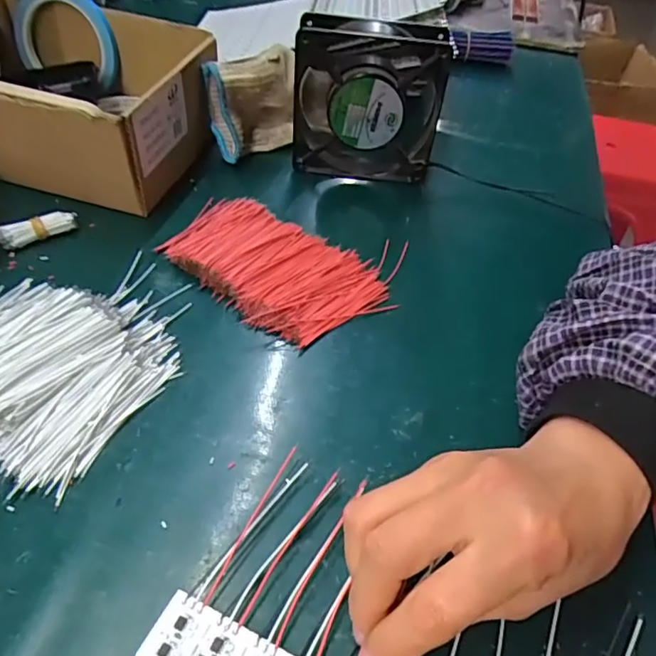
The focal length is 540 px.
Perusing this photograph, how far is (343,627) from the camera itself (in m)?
0.23

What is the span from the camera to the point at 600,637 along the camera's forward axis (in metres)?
0.23

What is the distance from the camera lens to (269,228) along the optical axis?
0.40 m

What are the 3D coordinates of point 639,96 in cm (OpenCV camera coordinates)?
(83.1, -61.7, 143.4)

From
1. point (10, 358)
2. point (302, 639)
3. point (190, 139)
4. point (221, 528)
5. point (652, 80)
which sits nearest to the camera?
point (302, 639)

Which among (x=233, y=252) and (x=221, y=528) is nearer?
(x=221, y=528)

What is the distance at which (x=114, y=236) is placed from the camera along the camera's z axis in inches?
16.00

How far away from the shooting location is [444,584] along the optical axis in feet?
0.62

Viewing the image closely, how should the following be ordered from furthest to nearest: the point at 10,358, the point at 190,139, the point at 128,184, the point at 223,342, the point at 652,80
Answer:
the point at 652,80 > the point at 190,139 > the point at 128,184 > the point at 223,342 > the point at 10,358

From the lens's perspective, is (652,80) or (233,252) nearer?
(233,252)

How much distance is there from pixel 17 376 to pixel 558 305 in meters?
0.30

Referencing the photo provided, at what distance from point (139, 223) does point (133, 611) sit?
28.3 centimetres

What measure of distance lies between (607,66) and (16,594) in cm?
202.2

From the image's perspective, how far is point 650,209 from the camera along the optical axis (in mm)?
1102

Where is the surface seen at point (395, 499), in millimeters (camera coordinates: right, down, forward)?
(27, 68, 214)

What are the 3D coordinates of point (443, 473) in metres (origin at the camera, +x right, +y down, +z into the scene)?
(0.046, 0.058, 0.213)

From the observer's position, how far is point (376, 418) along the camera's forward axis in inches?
12.14

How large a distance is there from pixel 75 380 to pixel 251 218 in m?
0.17

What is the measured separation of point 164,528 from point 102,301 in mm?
156

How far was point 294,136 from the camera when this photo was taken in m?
0.48

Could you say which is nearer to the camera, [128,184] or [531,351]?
[531,351]

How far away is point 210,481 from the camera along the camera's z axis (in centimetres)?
27.6

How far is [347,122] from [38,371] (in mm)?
299
